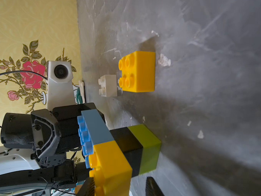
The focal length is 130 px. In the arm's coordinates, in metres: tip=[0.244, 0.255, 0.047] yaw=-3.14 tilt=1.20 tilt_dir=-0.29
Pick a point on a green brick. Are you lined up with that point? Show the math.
Green brick: pixel (148, 149)
Spot straight below the gripper: (166, 169)
Offset right in the picture ~ -0.008 m
Offset up in the picture ~ 0.015 m
Picture right, in the arm's axes = (cos(yaw), sin(yaw)) = (cos(-3.14), sin(-3.14)) = (-1.000, -0.002)
Picture up, in the arm's axes = (-sin(yaw), cos(yaw)) = (0.002, -1.000)
Move = offset right * picture right + offset up * picture up = -0.008 * (-1.000, -0.002) + 0.015 * (0.002, -1.000) = (0.008, -0.015) m
New position = tip + move = (0.244, 0.255) + (0.008, -0.015) = (0.252, 0.240) m
Length of the move = sqrt(0.008**2 + (-0.015)**2) = 0.017 m
Lined up (within 0.02 m)? 0.017 < 0.02, so yes
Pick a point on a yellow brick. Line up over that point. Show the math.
Yellow brick: pixel (113, 169)
Spot straight below the gripper: (166, 169)
Offset right in the picture ~ 0.007 m (as if seen from straight overhead; perspective puts the point's pixel left of the landing spot)
Offset up in the picture ~ 0.017 m
Picture right, in the arm's axes = (cos(yaw), sin(yaw)) = (cos(-3.14), sin(-3.14)) = (-1.000, -0.002)
Picture up, in the arm's axes = (-sin(yaw), cos(yaw)) = (0.002, -1.000)
Move = offset right * picture right + offset up * picture up = 0.007 * (-1.000, -0.002) + 0.017 * (0.002, -1.000) = (-0.007, -0.017) m
New position = tip + move = (0.244, 0.255) + (-0.007, -0.017) = (0.237, 0.238) m
Length of the move = sqrt((-0.007)**2 + (-0.017)**2) = 0.018 m
Lined up to begin with (within 0.02 m)? 0.018 < 0.02, so yes
